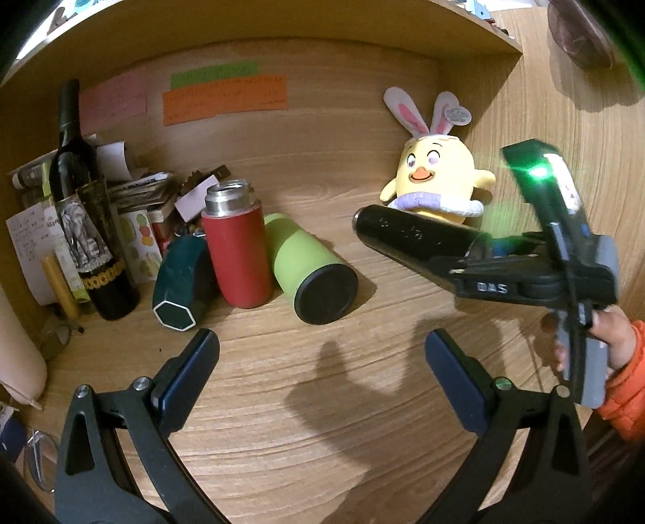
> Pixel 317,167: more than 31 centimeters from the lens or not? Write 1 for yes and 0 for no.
1
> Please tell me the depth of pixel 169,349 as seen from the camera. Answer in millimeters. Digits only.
199
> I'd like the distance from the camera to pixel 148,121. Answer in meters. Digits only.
0.277
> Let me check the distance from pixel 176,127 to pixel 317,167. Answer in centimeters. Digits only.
25.8
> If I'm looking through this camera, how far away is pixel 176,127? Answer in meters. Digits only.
0.303
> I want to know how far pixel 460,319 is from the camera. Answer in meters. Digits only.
0.230
